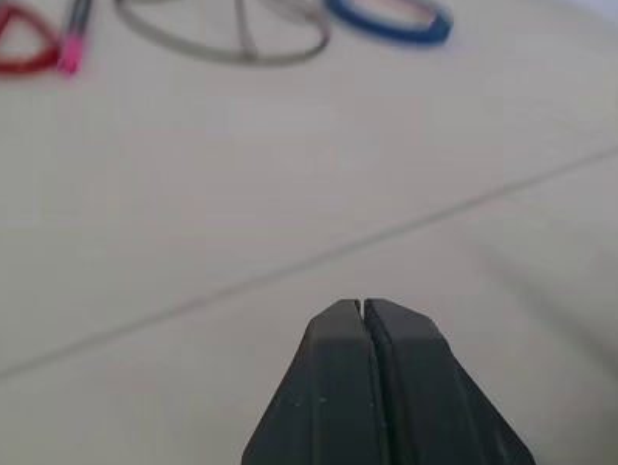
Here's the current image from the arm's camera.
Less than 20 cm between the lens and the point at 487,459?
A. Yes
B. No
A. Yes

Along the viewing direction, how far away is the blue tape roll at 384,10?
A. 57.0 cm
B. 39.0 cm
A. 57.0 cm

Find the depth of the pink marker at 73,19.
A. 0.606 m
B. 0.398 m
B. 0.398 m

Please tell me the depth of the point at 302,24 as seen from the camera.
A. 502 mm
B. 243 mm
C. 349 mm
A. 502 mm

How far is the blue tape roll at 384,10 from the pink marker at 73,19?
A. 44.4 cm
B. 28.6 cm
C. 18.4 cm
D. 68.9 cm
B. 28.6 cm

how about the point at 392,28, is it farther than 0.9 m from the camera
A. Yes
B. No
B. No

